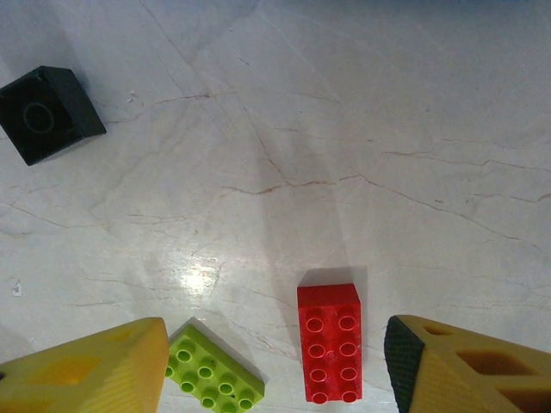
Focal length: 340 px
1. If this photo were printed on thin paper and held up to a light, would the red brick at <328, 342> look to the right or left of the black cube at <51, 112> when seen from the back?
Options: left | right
left
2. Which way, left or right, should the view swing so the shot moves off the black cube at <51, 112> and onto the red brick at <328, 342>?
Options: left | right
right
